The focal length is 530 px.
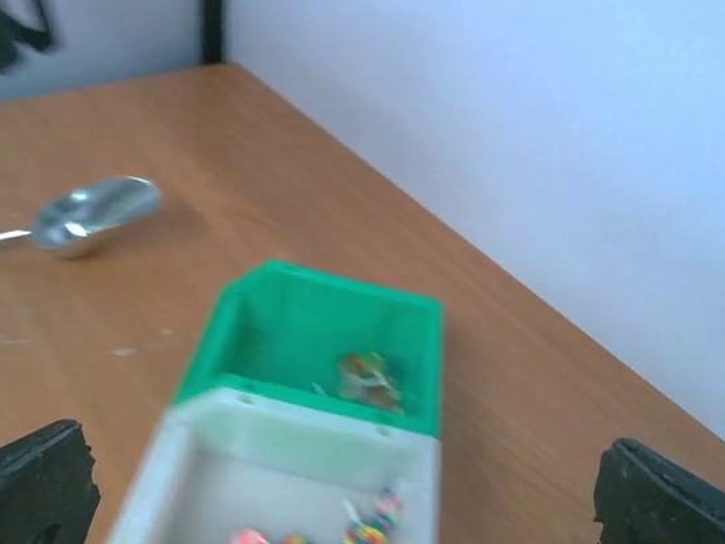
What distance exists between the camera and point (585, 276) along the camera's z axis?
0.54 metres

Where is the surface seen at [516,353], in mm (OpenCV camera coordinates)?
(147, 78, 509)

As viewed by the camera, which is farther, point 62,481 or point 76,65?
point 76,65

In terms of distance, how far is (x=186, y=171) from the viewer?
0.60 meters

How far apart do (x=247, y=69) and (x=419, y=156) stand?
35.1 cm

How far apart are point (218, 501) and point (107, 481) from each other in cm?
7.7

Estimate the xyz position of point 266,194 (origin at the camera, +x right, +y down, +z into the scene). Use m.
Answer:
(-0.110, -0.089, 0.601)

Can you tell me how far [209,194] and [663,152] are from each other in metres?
0.44

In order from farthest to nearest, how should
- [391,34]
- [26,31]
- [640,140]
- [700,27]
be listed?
[391,34] > [640,140] > [700,27] > [26,31]

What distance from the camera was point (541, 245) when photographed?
1.843 feet

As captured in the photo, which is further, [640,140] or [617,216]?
[617,216]

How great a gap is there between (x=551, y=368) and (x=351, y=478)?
24.0 cm

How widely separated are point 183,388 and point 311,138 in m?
0.43

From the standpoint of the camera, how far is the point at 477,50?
52.8 centimetres

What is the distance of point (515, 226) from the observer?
577 millimetres

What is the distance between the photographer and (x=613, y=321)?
534mm

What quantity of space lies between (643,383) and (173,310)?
1.476 ft

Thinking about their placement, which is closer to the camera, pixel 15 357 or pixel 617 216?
pixel 15 357

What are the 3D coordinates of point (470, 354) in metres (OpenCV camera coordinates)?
(0.101, 0.077, 0.496)

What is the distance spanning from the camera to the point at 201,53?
0.83m

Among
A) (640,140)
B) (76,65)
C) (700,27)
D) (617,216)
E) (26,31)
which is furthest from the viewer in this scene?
(76,65)

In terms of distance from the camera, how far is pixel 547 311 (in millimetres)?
561

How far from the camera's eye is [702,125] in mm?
413
